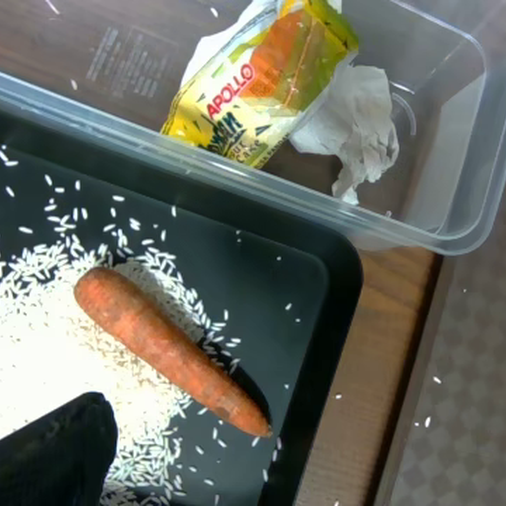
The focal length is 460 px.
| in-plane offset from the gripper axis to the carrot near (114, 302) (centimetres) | left 10; down 5 |
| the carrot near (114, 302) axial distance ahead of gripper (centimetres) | 12 |
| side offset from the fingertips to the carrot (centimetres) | left 10 |
